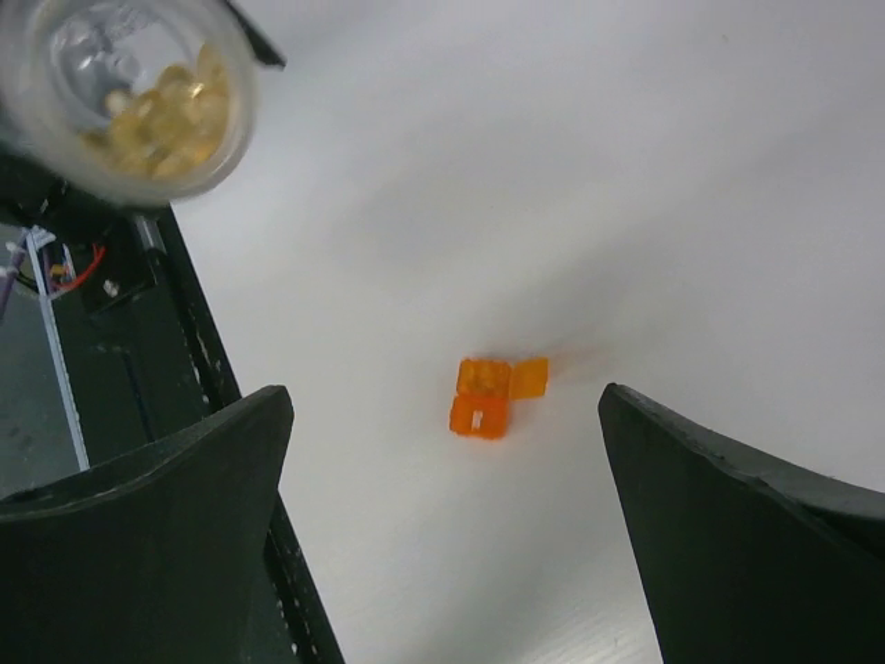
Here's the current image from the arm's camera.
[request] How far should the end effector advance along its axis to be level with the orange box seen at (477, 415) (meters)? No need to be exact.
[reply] In the gripper's forward direction, the gap from the tips to the orange box seen at (477, 415) measures 0.12 meters.
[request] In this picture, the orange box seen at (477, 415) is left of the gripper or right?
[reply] Compared with the jaws, the orange box seen at (477, 415) is off to the right.
